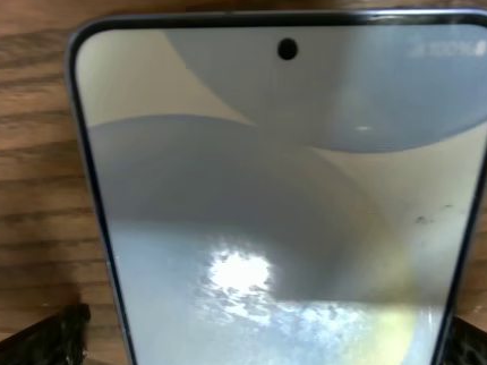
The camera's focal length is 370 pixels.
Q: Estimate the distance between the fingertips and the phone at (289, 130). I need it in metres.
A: 0.054 meters
